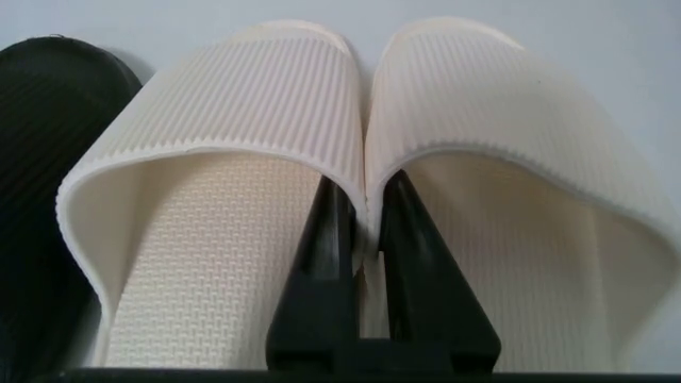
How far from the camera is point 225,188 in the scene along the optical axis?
155mm

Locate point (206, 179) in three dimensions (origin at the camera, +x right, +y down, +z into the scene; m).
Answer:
(-0.059, -0.004, 0.156)

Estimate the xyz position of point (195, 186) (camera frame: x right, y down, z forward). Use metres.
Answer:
(-0.064, -0.001, 0.156)

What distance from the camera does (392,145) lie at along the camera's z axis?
0.339 ft

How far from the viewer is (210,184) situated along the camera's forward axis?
0.155m

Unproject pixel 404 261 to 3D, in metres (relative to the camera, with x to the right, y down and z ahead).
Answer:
(0.017, 0.018, 0.086)

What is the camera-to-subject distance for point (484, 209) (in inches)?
5.76

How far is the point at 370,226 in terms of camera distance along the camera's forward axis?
0.333 feet

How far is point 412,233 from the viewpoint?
9.3 cm

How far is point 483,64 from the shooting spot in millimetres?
144

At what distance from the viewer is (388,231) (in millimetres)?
95

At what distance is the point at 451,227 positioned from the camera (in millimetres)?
144
